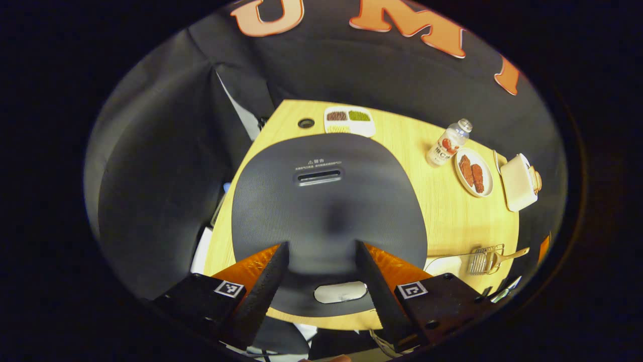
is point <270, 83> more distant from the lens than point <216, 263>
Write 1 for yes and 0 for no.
1
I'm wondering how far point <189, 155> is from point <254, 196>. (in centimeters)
The segment joining point <254, 196> and point <189, 155> has a length of 71.0 cm.
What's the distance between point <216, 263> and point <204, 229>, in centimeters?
The distance of point <216, 263> from point <204, 229> is about 70.1 cm.
